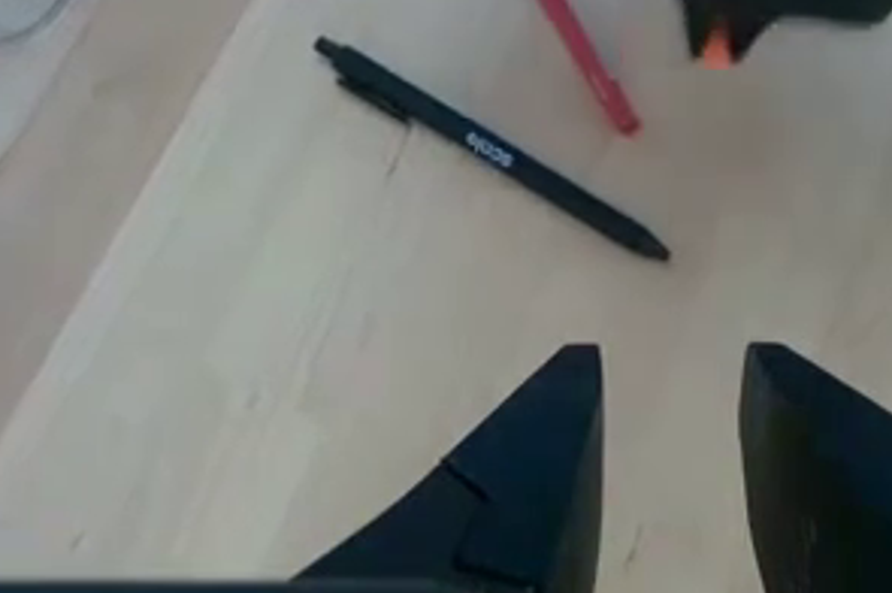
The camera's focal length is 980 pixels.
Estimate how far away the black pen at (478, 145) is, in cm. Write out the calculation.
True span: about 14.6 cm
Edge pixels: (316, 48), (666, 259)
Span in the image = sqrt((666 - 316)^2 + (259 - 48)^2) = 409 px
Distance = focal length * true span / span in the image = 980 * 14.6 / 409 = 35.0 cm
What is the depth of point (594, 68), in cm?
35.5
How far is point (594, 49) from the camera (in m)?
0.360
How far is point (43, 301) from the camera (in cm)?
32.5
